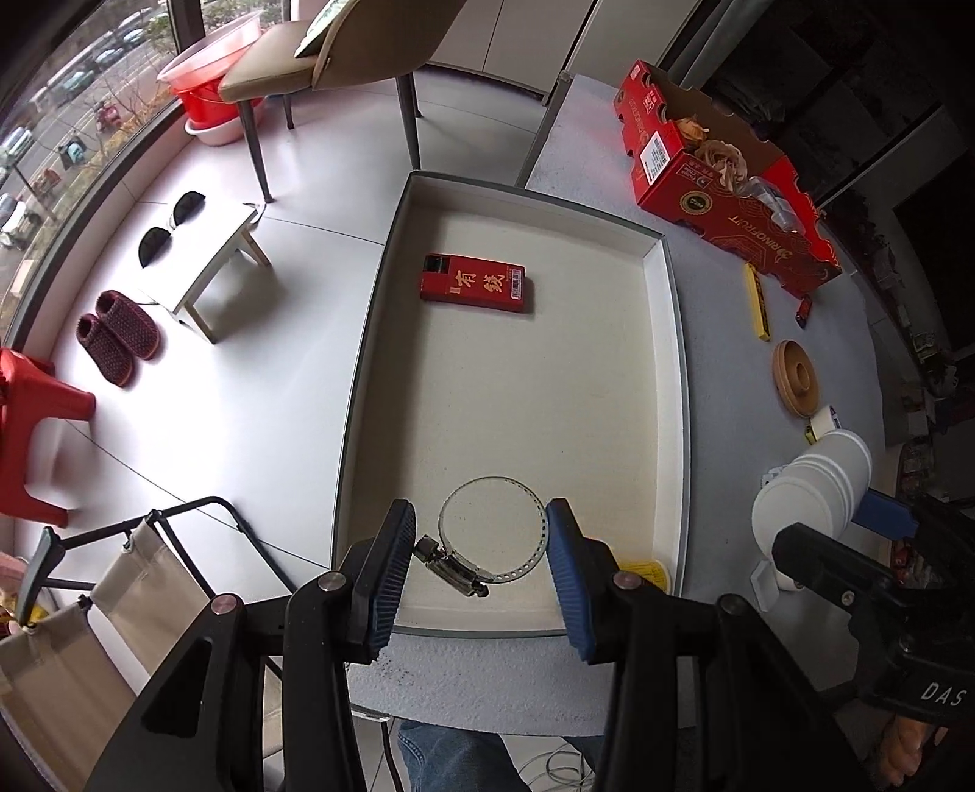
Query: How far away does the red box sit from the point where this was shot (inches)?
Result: about 9.1 in
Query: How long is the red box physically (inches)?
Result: about 2.7 in
